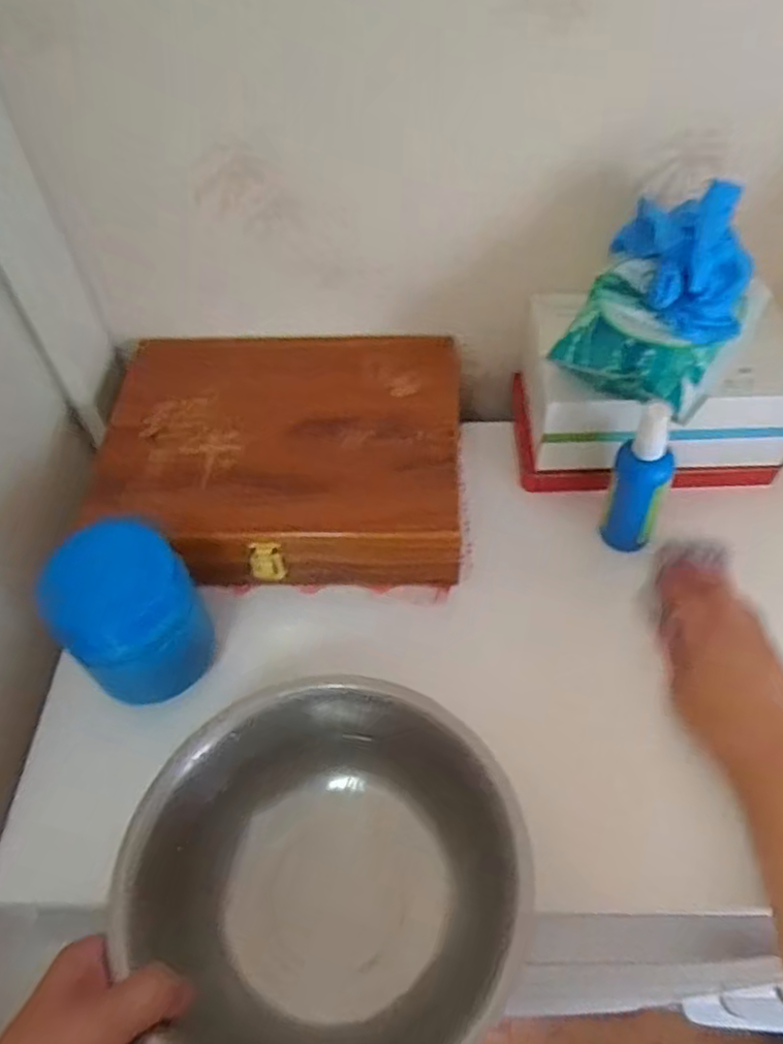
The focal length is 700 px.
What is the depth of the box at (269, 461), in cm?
56.2
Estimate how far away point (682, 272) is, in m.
0.426
